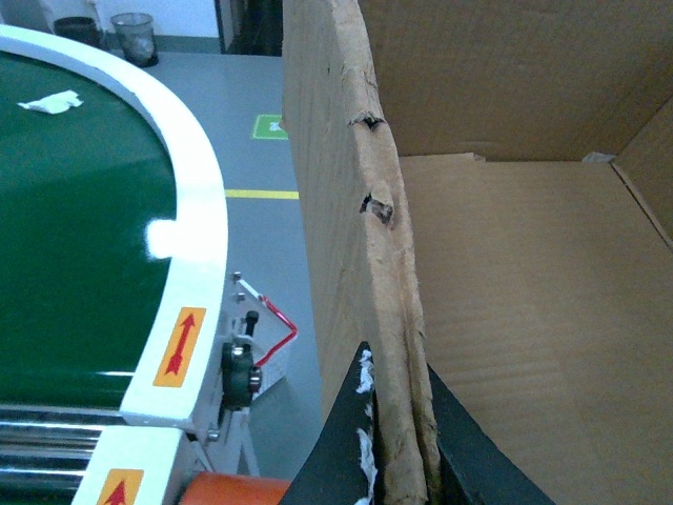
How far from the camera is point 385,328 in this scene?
7.9cm

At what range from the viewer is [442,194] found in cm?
34.5

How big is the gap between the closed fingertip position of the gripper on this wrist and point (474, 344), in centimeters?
19.7

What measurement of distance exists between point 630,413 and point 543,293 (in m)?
0.092

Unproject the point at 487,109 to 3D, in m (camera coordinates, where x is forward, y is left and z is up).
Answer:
(0.324, -0.107, 0.116)

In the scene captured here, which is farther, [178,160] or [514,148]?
[178,160]

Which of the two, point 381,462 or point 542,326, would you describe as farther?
point 542,326

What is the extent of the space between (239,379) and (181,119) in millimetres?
527

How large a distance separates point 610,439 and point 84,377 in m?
0.444

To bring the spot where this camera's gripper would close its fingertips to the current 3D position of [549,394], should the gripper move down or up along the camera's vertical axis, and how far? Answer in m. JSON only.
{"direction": "down", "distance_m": 0.061}

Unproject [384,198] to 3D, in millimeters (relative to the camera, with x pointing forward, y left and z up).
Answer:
(90, -8, 13)

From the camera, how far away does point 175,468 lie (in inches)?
13.15

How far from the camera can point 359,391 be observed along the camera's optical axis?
2.95 inches

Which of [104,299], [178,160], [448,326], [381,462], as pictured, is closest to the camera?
[381,462]

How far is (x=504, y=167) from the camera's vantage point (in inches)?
14.70

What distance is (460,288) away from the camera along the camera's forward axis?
0.302 m

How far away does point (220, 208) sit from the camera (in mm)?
589

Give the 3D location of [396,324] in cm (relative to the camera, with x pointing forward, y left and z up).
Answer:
(8.0, -0.9, -1.2)

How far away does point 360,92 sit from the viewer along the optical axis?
0.107 metres

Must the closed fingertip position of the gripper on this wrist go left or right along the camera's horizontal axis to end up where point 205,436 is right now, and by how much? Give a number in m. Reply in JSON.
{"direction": "left", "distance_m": 0.143}

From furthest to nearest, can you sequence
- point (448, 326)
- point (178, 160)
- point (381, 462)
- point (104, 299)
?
point (178, 160)
point (104, 299)
point (448, 326)
point (381, 462)

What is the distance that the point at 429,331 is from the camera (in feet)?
0.918

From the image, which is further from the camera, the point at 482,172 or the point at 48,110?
the point at 48,110

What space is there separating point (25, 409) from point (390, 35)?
44.3cm

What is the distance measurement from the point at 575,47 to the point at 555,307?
17.7 centimetres

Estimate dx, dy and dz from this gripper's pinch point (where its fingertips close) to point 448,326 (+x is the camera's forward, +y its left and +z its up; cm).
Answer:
(18.4, -5.9, -2.1)

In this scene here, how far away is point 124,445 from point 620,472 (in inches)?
13.84
